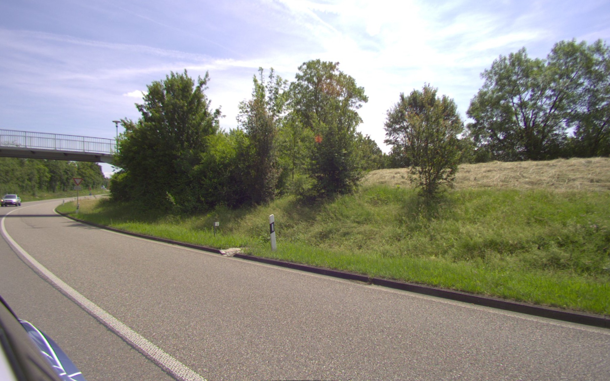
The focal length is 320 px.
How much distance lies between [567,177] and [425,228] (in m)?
5.44

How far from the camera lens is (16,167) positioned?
2746 inches

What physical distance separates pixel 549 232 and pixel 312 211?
22.8ft

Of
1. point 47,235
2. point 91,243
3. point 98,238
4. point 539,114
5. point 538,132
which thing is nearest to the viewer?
point 91,243

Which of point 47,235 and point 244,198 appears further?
point 244,198

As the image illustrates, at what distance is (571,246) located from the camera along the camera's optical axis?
642cm

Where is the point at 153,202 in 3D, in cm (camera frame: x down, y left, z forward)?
(89, 1031, 2224)

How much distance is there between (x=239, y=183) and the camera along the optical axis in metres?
17.0

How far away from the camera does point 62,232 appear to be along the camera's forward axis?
532 inches

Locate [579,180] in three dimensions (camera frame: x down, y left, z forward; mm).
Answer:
(-250, -8351, 9469)

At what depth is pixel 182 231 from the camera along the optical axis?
38.1 feet

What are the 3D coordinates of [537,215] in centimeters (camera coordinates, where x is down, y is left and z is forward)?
(59, -566, 756)

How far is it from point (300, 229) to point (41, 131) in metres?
27.3

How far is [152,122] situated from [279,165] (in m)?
10.6

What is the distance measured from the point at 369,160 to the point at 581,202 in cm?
765

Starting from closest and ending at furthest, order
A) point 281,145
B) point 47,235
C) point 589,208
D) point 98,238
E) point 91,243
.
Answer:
point 589,208 < point 91,243 < point 98,238 < point 47,235 < point 281,145

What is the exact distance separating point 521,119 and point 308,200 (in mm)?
26007

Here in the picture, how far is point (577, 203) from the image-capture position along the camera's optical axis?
24.2ft

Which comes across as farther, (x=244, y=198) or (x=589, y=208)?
(x=244, y=198)

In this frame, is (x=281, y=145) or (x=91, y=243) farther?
(x=281, y=145)

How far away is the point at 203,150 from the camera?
20672mm

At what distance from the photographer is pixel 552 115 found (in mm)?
25331

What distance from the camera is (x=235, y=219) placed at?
13399mm
